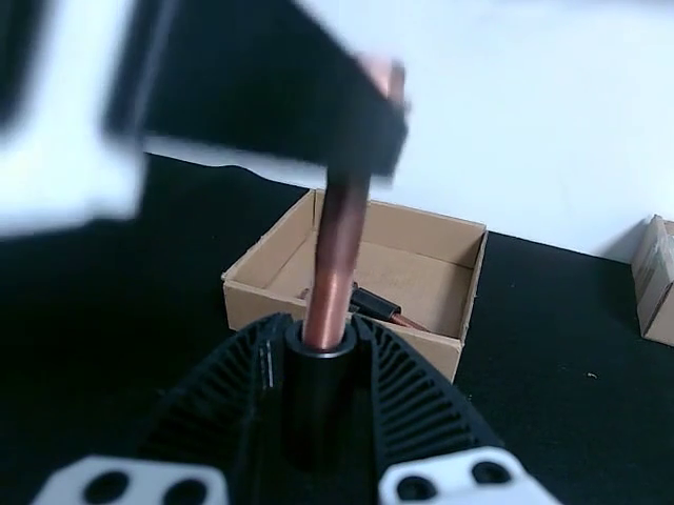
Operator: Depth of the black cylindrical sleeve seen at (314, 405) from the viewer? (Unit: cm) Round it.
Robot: approximately 12 cm
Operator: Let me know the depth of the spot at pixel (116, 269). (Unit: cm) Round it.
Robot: approximately 38 cm
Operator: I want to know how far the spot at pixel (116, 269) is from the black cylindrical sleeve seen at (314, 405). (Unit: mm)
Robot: approximately 308 mm
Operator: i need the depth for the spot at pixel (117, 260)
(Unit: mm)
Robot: approximately 386 mm
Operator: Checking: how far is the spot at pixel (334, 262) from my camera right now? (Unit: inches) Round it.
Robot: approximately 4 in
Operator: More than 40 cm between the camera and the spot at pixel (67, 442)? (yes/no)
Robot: no
